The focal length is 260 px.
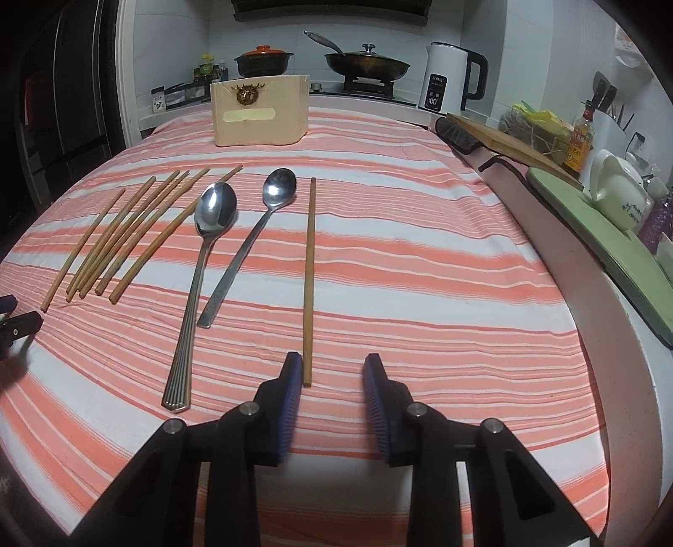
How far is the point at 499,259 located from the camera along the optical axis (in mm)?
190

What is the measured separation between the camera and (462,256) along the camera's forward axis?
192 mm

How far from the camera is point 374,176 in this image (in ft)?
0.95

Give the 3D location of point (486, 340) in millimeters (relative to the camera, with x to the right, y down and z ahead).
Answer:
(95, 30, 137)

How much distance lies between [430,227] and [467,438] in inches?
7.68

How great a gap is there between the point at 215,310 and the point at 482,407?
16.1 centimetres

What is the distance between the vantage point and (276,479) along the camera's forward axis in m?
0.08

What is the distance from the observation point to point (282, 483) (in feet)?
0.27

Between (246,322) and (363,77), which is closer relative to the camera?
(246,322)

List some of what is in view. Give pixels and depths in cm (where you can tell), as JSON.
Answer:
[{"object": "wooden board", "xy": [504, 138]}, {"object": "smaller spoon", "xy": [260, 223], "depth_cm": 20.8}, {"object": "green tray", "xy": [609, 240]}, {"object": "large spoon", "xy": [205, 248], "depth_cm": 18.3}, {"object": "white kettle", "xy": [450, 78]}]

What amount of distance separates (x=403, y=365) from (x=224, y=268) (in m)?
0.13

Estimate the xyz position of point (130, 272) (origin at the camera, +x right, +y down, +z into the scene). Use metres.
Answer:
(-0.160, -0.015, 0.158)

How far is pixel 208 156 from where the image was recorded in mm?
341

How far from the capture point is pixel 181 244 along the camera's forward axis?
0.19 metres

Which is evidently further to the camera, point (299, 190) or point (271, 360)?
point (299, 190)

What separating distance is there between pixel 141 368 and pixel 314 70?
1376 millimetres

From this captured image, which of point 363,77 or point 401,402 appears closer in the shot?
point 401,402

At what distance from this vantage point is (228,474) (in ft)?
0.16
